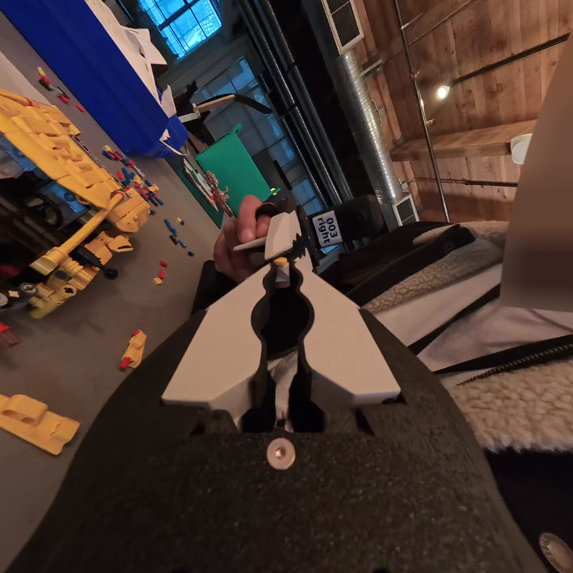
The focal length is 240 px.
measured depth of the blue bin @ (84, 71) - 366 mm
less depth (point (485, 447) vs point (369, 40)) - point (485, 447)
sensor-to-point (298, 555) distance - 38 mm
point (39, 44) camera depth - 347 mm
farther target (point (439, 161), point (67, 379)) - point (439, 161)
